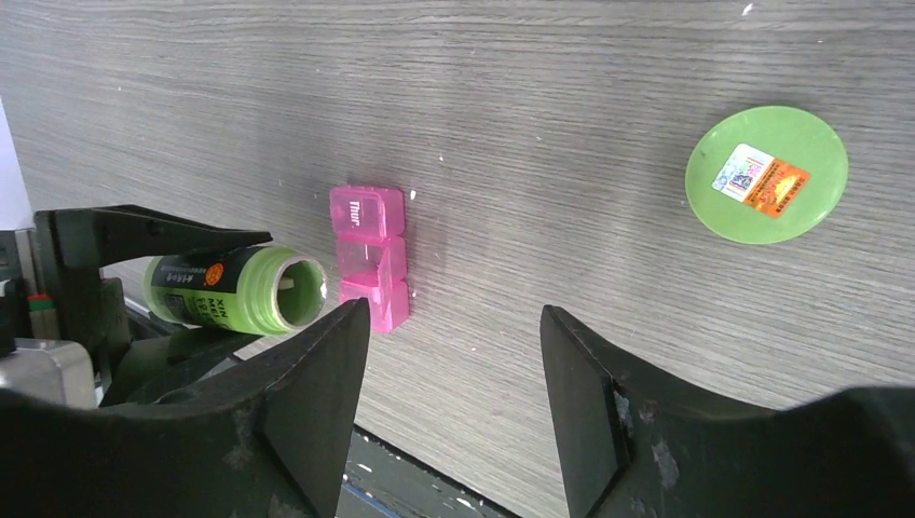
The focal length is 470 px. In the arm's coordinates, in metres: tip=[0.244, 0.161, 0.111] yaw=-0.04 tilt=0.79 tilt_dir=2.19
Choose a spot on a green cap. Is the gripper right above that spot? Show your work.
Green cap: at (767, 167)
Spot straight below the gripper: (559, 246)
Offset right in the image ≈ 0.080 m
Offset up in the image ≈ 0.043 m
Image right, in the arm's axes = (cos(yaw), sin(yaw)) = (cos(-0.04), sin(-0.04)) = (0.999, -0.040)
Image up, in the arm's axes = (-sin(yaw), cos(yaw)) = (0.040, 0.999)
Move = offset right × image right + offset up × image up = 0.080 × (0.999, -0.040) + 0.043 × (0.040, 0.999) = (0.082, 0.040) m
Goal = tip + move = (0.244, 0.161) + (0.082, 0.040) = (0.326, 0.201) m
Length of the move = √(0.082² + 0.040²) = 0.091 m
Lined up (within 0.02 m)? 0.091 ≥ 0.02, so no
